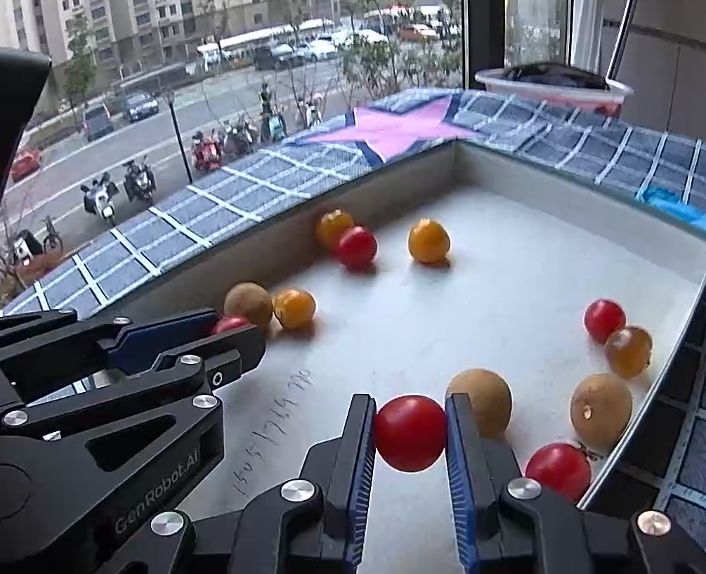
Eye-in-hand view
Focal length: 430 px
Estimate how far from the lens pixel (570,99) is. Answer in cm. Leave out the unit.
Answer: 75.3
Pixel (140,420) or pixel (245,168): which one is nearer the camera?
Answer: pixel (140,420)
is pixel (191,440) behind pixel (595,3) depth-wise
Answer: no
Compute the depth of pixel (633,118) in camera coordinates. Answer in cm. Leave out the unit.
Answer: 114.6
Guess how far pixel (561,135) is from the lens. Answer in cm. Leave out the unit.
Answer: 38.3
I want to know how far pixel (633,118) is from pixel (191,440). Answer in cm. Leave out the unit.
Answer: 155.1
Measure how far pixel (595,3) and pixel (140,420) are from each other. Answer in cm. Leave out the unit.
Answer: 159.7
